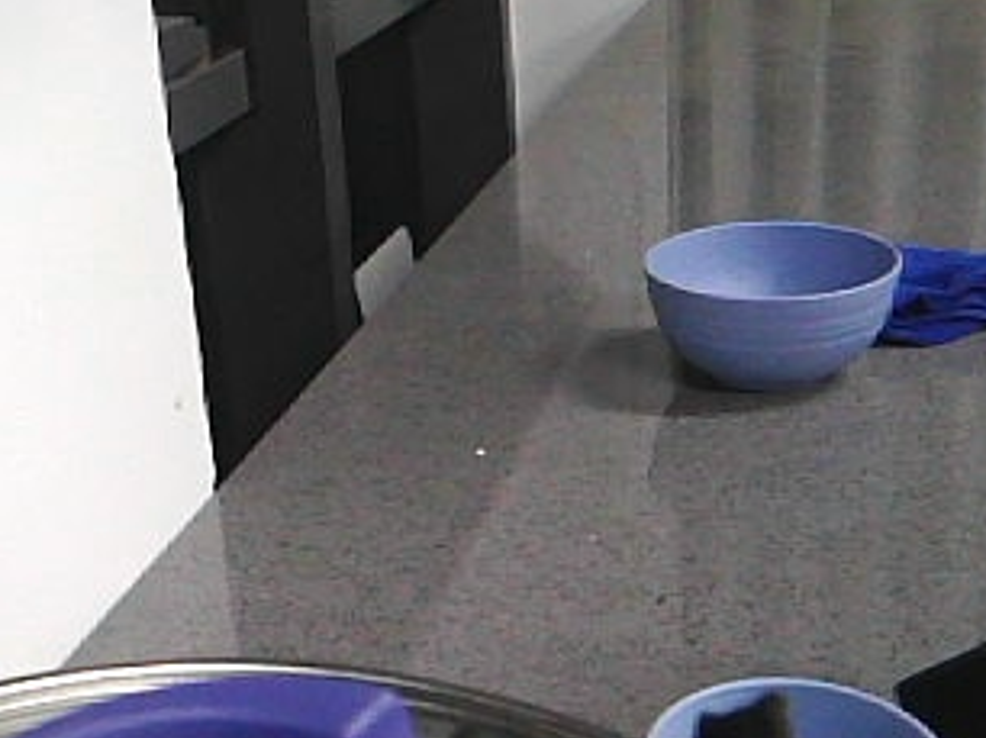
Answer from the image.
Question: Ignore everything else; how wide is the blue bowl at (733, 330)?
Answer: 12.7 centimetres

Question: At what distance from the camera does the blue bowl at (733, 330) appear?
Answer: 88.9 centimetres

